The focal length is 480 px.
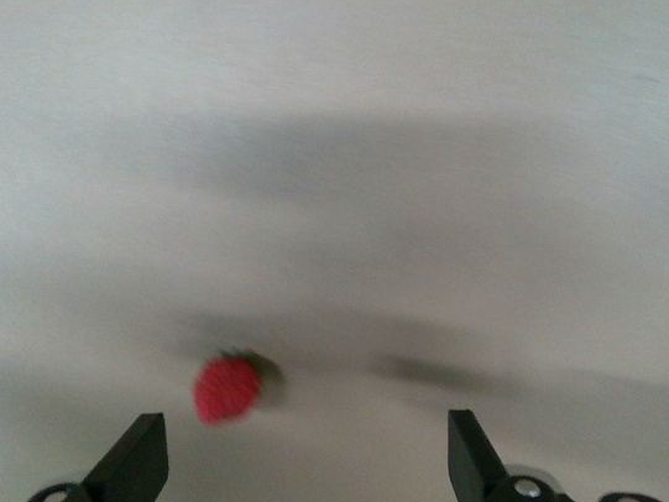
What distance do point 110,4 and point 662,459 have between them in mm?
299

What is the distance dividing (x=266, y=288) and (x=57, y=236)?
0.435 ft

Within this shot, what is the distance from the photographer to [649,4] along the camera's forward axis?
0.147 metres

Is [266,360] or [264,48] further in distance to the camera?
[266,360]

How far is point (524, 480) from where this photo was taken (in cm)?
10.6

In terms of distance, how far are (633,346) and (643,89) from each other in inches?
3.53

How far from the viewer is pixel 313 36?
188mm

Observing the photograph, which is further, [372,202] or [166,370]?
[166,370]

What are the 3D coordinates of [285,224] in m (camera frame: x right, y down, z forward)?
(-0.022, -0.012, 0.211)

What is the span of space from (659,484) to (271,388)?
165mm

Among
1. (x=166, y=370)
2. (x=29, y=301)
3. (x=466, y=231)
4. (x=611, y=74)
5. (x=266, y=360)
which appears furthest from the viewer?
(x=29, y=301)

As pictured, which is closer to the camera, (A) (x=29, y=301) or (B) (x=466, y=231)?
(B) (x=466, y=231)

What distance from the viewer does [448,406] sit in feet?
0.662

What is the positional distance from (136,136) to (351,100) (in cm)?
11.1

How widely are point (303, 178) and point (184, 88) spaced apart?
70mm

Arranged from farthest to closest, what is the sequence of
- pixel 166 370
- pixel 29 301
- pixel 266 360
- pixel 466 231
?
pixel 29 301 → pixel 166 370 → pixel 266 360 → pixel 466 231

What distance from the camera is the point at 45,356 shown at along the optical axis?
293 millimetres

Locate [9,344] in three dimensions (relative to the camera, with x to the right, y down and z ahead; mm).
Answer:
(-207, 59, 304)

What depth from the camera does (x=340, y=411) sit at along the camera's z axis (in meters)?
0.224

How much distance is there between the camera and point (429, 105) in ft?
0.584

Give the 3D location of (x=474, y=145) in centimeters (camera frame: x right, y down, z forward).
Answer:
(5.2, -3.9, 17.5)

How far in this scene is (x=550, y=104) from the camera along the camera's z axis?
0.163 m

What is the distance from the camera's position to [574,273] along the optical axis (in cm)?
17.3
